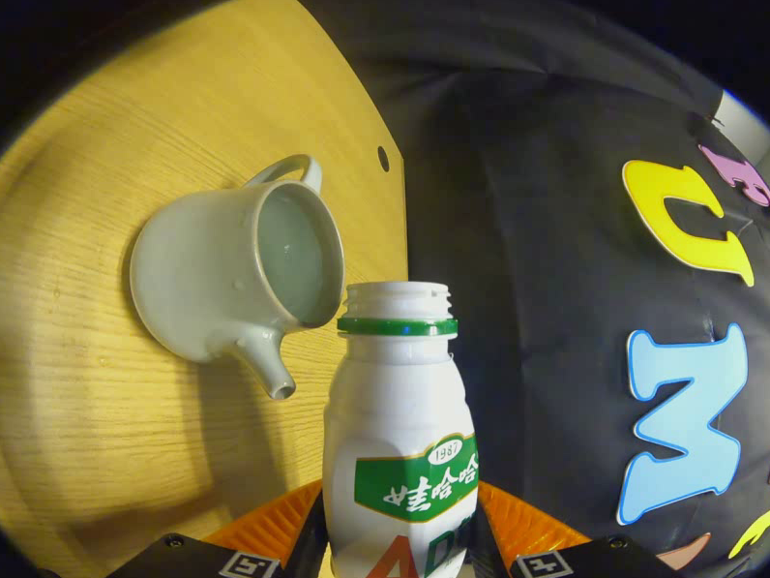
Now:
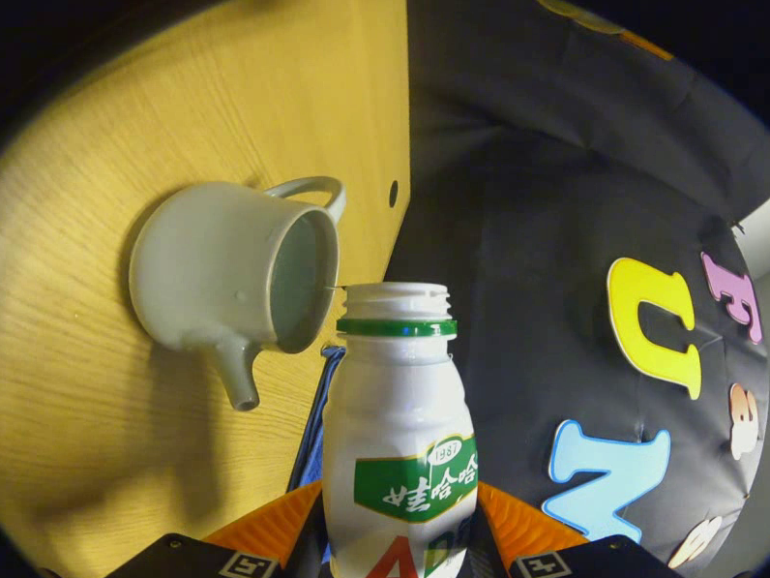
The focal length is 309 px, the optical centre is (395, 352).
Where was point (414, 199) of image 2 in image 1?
[407, 158]
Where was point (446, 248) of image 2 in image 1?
[457, 191]
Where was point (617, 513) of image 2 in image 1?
[712, 425]
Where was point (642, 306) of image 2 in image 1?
[668, 202]
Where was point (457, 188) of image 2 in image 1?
[442, 136]
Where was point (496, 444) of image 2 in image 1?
[569, 372]
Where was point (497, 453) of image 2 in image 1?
[572, 381]
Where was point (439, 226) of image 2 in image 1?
[440, 175]
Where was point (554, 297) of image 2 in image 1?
[578, 211]
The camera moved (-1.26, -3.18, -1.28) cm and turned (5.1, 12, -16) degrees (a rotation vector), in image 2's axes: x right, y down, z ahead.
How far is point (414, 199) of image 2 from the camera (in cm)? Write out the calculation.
Match in image 1: (407, 158)
Lens distortion: too large to triangulate
Depth by eye ≈ 57.1 cm
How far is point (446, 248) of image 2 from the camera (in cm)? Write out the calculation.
Match in image 1: (457, 191)
Lens distortion: too large to triangulate
Depth by eye ≈ 52.0 cm
